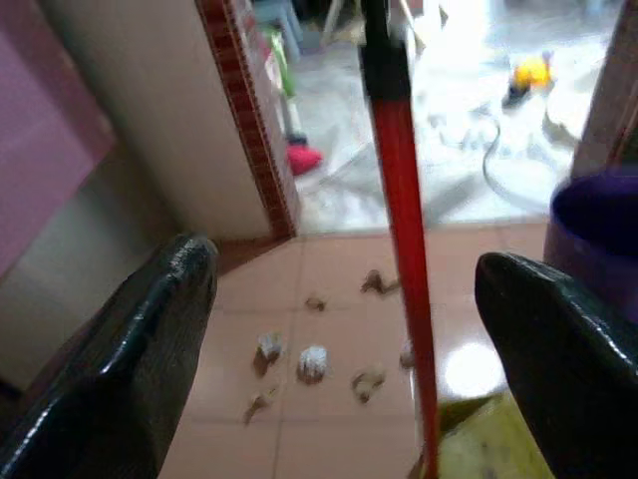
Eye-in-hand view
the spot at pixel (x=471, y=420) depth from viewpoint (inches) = 32
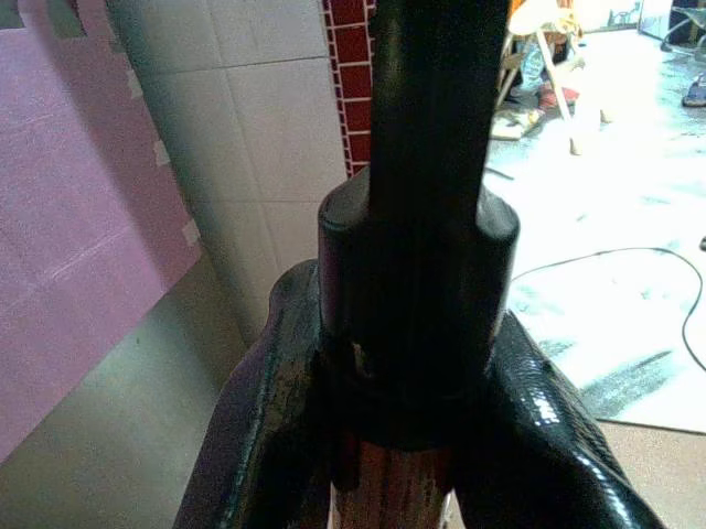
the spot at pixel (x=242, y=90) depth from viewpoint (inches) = 29
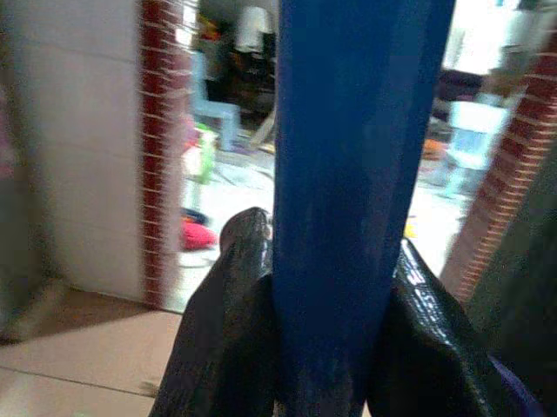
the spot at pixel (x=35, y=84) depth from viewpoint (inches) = 34
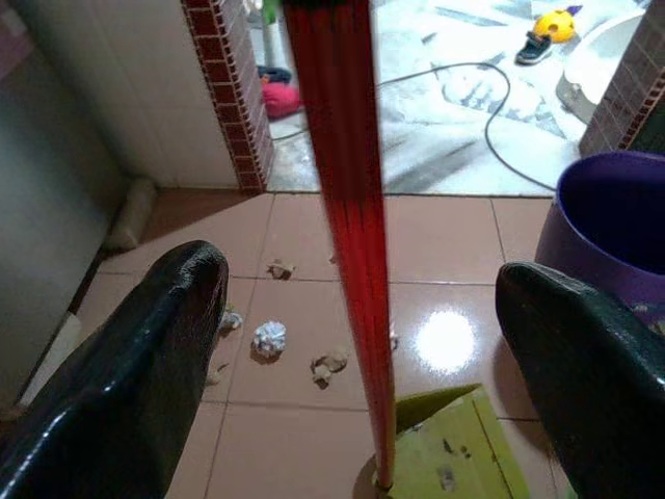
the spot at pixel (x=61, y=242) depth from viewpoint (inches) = 33
